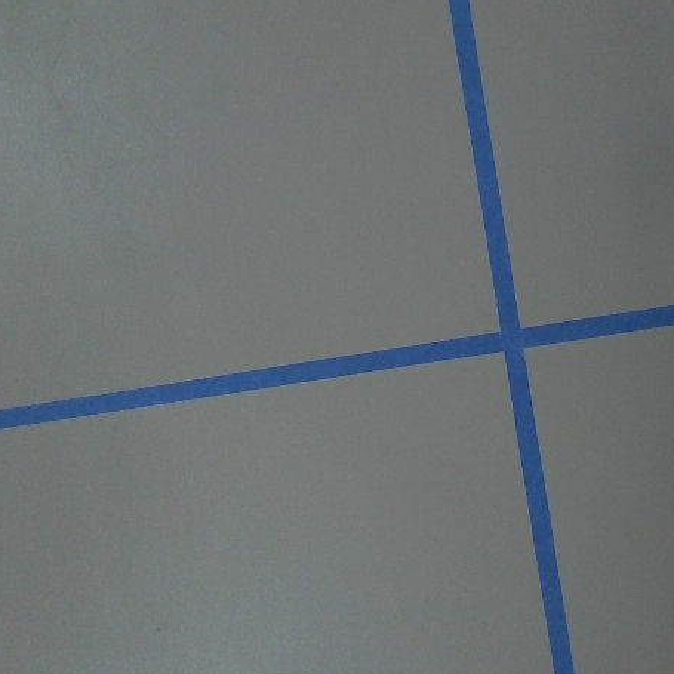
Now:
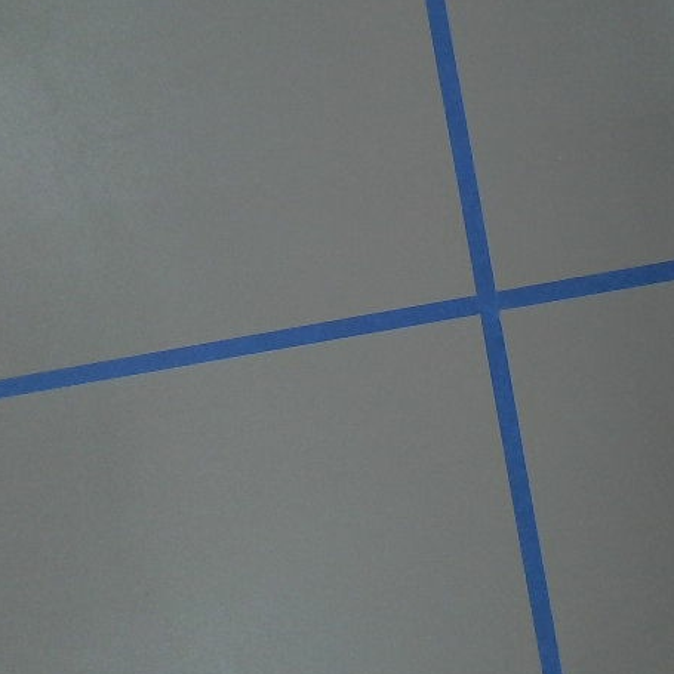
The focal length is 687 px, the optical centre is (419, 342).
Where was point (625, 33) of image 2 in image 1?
[659, 64]
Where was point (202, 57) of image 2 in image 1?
[220, 79]
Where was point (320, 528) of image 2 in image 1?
[336, 567]
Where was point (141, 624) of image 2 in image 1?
[150, 661]
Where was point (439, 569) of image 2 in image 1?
[457, 612]
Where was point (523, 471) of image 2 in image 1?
[546, 513]
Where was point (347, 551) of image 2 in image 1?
[363, 592]
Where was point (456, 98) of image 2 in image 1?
[483, 128]
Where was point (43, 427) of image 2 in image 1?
[52, 458]
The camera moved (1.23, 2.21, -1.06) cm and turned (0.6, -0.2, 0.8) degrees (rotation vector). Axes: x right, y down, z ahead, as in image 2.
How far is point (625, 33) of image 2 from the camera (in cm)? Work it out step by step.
Match in image 1: (659, 64)
Lens distortion: small
Without the rotation = (659, 64) rotated by (-0.6, 0.2, -0.8) degrees = (657, 69)
Shift in y = 69 - 33 = 36 px
Pixels from centre = 69 - 342 = -273 px
Depth = (focal length * move down - pixels from centre * move ahead) / shift = (687 * 2.21 - (-273) * (-1.06)) / 36 = (1518.27 - 289.38) / 36 = 1228.89 / 36 = 34.1 cm
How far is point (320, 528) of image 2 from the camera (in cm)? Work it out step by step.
Match in image 1: (336, 567)
Lens distortion: small
Without the rotation = (336, 567) rotated by (-0.6, 0.2, -0.8) degrees = (341, 576)
Shift in y = 576 - 528 = 48 px
Pixels from centre = 576 - 342 = 234 px
Depth = (focal length * move down - pixels from centre * move ahead) / shift = (687 * 2.21 - 234 * (-1.06)) / 48 = (1518.27 - (-248.04)) / 48 = 1766.31 / 48 = 36.8 cm
